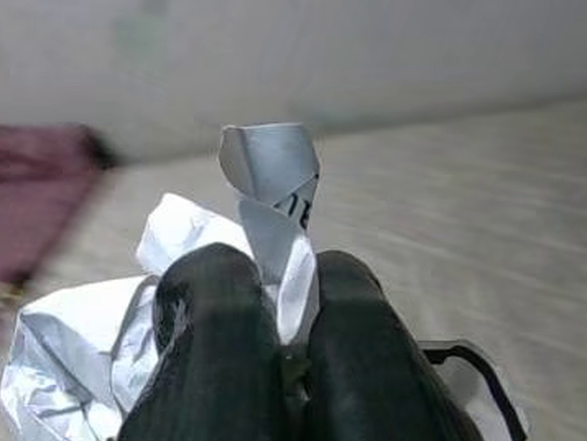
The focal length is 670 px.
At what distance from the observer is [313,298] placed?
7.9cm

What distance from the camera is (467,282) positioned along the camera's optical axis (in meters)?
0.832

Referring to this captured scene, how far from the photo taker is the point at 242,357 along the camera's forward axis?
0.215 feet

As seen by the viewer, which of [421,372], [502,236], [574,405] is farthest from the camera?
[502,236]

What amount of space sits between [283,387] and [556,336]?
2.361 ft

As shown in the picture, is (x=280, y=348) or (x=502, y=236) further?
(x=502, y=236)

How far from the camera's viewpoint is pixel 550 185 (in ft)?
3.331

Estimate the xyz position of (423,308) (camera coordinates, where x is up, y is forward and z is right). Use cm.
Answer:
(-10.3, 79.5, 14.8)

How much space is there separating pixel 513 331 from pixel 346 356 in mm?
715

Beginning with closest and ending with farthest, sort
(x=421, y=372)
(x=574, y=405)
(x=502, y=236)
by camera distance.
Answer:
(x=421, y=372)
(x=574, y=405)
(x=502, y=236)

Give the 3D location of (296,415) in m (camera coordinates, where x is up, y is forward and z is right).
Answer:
(-0.021, 0.071, 0.000)

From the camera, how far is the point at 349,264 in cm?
8.5

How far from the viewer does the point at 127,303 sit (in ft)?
0.362

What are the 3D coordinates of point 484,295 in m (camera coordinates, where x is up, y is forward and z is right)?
(-0.088, 0.804, 0.219)

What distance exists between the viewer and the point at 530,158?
109.5cm

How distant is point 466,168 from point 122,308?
1.041m

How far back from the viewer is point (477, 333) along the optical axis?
74.3 centimetres

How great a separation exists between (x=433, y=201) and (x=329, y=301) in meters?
0.967

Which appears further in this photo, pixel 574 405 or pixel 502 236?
pixel 502 236

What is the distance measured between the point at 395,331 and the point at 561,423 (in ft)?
2.013

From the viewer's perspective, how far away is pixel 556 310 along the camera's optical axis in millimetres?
763

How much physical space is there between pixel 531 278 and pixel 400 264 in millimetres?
157
